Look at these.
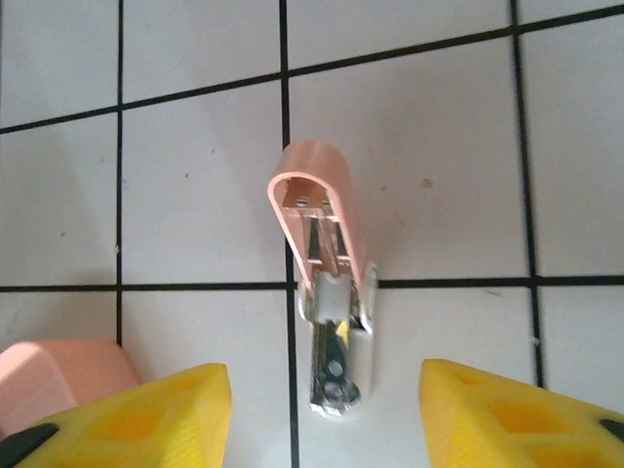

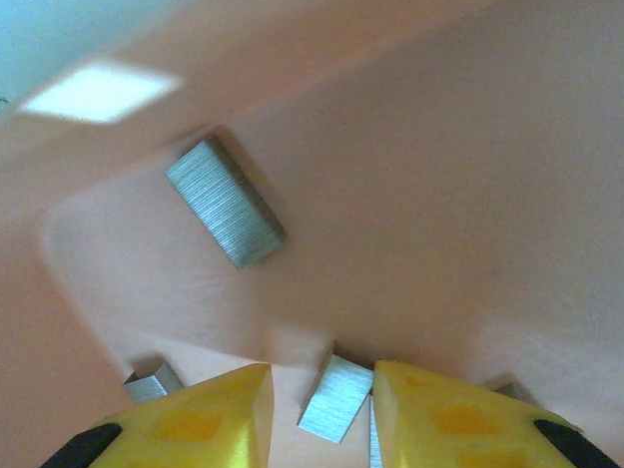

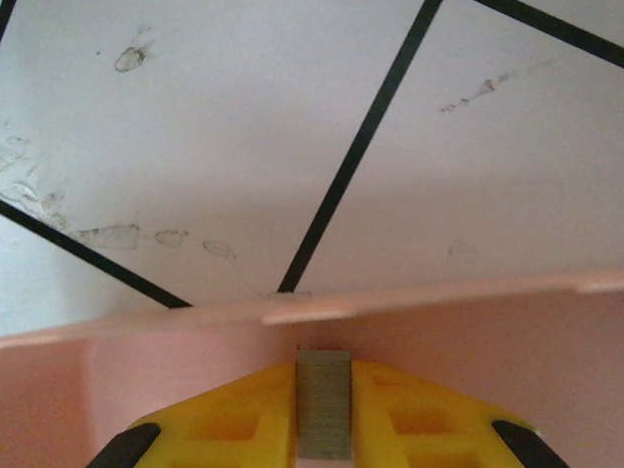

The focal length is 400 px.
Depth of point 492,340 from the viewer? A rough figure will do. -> That's 9cm.
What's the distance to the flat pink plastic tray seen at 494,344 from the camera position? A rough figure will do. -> About 9cm.
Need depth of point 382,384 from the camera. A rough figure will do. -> Looks like 8cm.
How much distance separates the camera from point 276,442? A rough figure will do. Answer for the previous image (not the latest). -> That's 11cm.
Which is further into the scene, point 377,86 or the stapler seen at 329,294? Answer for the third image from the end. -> Point 377,86.
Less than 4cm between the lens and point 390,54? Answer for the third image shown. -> No
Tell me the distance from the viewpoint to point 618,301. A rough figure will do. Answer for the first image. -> 14cm from the camera.
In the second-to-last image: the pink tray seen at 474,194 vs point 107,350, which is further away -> Probably point 107,350.
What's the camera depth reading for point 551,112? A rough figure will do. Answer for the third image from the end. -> I'd estimate 15cm.
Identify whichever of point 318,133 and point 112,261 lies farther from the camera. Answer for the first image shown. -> Looks like point 112,261.
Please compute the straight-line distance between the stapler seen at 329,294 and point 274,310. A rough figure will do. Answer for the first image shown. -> Approximately 4cm.
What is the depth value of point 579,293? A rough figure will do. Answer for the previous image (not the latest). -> I'd say 8cm.
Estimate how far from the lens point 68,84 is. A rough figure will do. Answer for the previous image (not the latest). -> 9cm or so.
